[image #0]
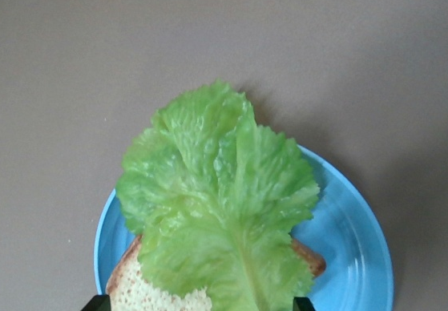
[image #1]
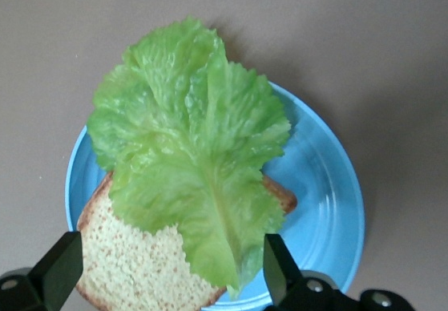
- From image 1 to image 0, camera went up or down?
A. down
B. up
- B. up
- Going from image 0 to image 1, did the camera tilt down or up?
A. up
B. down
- B. down
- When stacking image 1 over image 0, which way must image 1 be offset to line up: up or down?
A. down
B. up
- A. down
